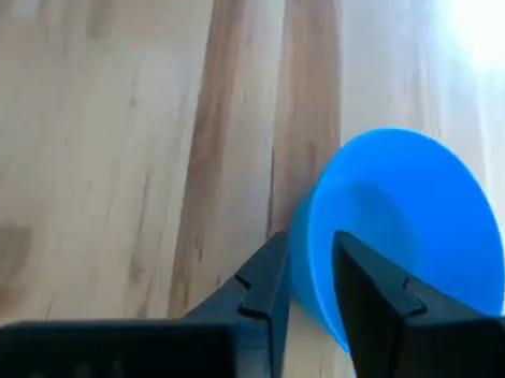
> Is the gripper currently to the right of the blue bowl at (398, 194), so that it must move left? Reply YES or NO.
NO
> What is the forward (approach-axis) distance from the jaw tips to the blue bowl at (398, 194)? Answer in cm.
8.0
